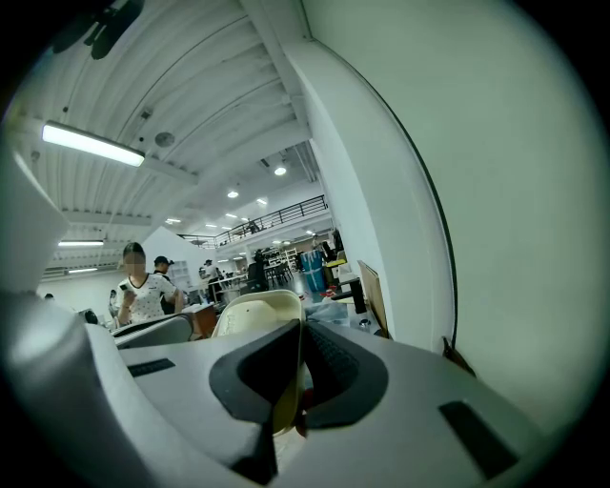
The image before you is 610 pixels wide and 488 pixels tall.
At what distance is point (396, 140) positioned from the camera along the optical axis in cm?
38.8

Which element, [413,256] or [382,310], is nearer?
[413,256]

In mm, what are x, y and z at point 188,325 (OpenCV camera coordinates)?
(-116, 80, 106)

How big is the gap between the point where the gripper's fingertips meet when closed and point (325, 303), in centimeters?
88.3

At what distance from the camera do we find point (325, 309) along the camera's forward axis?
90.6cm

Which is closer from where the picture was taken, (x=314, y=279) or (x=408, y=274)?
(x=408, y=274)

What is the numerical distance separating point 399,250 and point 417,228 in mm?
94

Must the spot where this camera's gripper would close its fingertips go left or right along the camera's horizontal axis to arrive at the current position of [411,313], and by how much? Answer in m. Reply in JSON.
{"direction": "right", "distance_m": 0.357}

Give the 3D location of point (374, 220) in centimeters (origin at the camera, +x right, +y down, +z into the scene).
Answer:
(21.0, -7.4, 41.3)

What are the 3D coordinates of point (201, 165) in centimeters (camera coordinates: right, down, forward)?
(-165.1, -125.5, 179.3)

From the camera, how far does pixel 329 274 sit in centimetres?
291.6

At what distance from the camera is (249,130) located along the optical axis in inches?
61.34

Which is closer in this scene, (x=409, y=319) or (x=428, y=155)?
(x=428, y=155)

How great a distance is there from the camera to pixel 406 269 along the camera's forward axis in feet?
1.278

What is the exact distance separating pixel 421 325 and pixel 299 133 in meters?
2.279

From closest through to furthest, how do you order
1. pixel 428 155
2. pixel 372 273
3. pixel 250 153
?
pixel 428 155 → pixel 372 273 → pixel 250 153

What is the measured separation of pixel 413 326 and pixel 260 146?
240.1 cm

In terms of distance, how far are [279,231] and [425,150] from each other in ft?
16.130

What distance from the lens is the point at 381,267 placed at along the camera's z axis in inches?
16.89

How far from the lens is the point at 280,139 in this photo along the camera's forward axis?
1.717 meters

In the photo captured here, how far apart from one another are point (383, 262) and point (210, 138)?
2327 millimetres

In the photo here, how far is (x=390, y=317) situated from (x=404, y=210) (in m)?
0.371

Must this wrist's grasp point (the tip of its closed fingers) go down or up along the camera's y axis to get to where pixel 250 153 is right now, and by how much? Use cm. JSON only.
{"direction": "up", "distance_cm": 137.0}

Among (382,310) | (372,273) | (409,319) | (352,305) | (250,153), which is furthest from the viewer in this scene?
(250,153)

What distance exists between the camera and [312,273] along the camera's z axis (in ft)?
9.985

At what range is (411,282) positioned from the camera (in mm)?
386

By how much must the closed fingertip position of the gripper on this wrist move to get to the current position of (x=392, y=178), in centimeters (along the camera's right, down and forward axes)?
(28.5, -26.6, 29.1)
